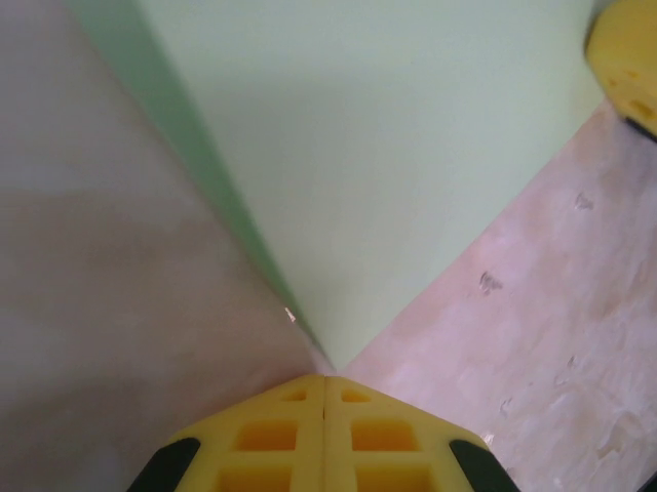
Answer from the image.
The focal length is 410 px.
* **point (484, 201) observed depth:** 0.11 meters
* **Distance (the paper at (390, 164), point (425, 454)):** 0.06 meters
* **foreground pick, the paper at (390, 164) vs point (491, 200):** the paper at (390, 164)
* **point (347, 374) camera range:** 0.10 meters
